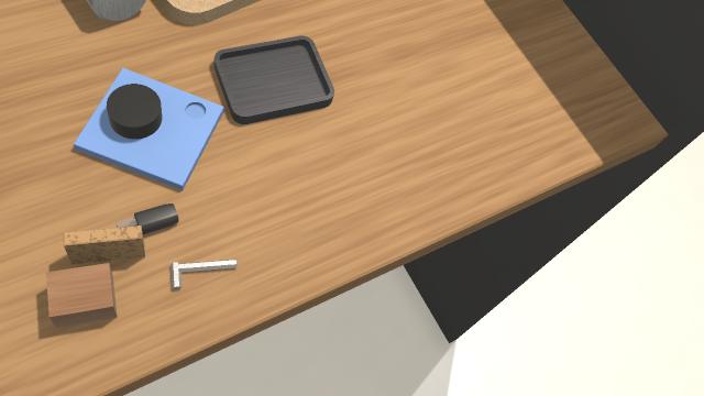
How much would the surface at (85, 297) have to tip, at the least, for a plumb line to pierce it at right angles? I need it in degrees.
0
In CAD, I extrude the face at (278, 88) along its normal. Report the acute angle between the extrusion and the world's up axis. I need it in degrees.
0
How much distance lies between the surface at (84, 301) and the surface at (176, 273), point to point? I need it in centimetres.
7.1
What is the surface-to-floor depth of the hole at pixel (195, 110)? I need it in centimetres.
0.4
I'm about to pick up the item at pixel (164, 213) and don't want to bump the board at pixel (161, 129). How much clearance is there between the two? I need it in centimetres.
1.8
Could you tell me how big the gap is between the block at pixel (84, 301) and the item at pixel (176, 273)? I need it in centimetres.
4.2
